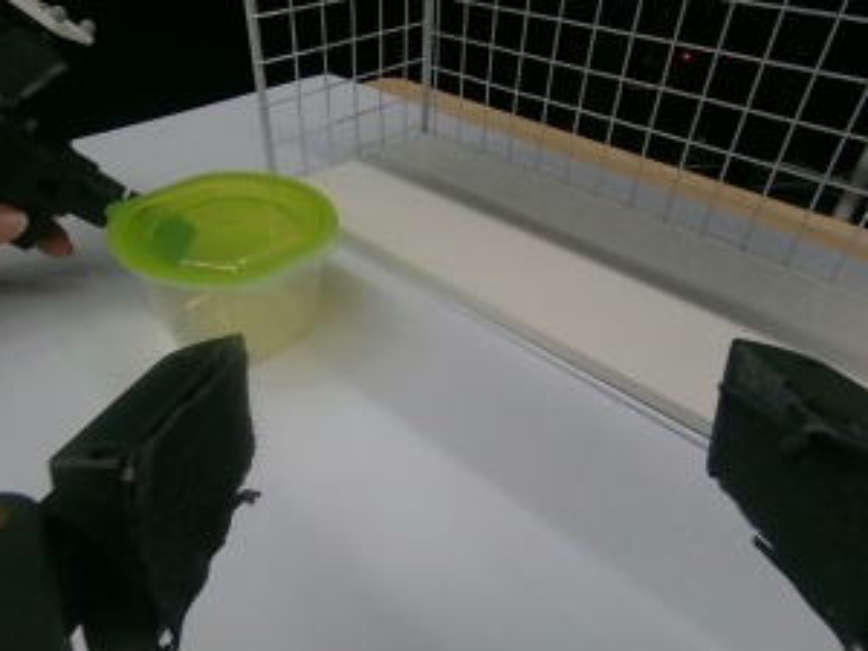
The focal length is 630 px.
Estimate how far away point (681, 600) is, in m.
0.222
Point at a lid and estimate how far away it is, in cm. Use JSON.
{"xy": [227, 224], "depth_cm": 33.1}
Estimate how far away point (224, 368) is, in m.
0.086
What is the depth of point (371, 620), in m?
0.215
